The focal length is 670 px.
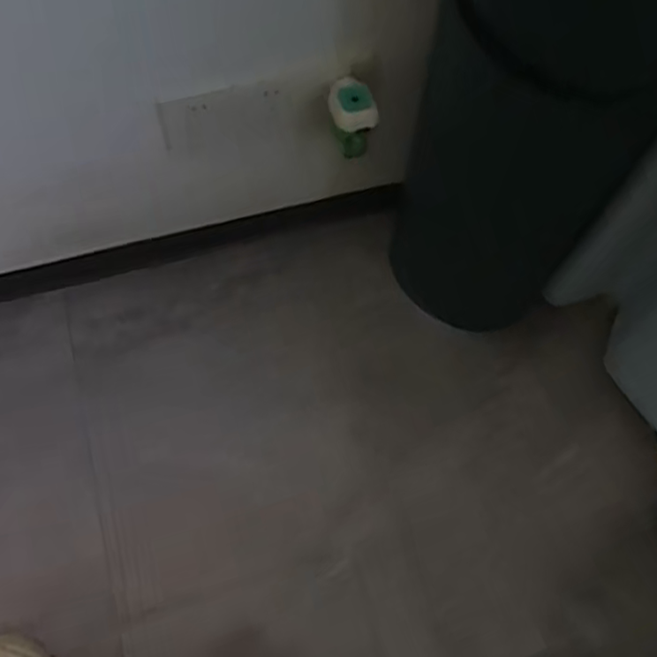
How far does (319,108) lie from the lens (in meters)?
0.89

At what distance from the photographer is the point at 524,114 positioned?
2.738ft

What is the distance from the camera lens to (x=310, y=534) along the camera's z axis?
0.86 m

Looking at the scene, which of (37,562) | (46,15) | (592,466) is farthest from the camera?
(592,466)

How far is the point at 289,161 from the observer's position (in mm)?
941

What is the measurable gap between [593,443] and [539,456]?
8.0cm

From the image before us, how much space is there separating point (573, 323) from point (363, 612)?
0.48 m

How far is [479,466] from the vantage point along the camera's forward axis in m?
0.90

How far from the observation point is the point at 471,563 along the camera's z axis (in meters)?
0.85

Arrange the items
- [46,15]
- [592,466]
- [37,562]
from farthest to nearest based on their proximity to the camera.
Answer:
[592,466] → [37,562] → [46,15]

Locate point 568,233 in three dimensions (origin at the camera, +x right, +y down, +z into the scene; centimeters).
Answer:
(32.3, -12.8, 90.3)

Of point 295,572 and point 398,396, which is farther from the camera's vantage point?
point 398,396

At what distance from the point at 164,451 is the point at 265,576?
202 mm

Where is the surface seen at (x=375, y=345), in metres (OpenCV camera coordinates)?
(0.067, 0.024, 0.945)

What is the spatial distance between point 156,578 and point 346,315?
1.378 ft

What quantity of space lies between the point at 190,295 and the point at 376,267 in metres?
0.27

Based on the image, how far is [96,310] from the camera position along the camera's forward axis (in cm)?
93.5

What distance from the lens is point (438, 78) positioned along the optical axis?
0.81m

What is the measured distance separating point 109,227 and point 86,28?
580 millimetres

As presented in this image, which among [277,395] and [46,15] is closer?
[46,15]

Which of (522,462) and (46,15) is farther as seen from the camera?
(522,462)

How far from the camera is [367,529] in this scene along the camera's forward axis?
2.827 feet

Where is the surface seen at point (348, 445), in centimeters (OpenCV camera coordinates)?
(2.7, 15.7, 89.7)
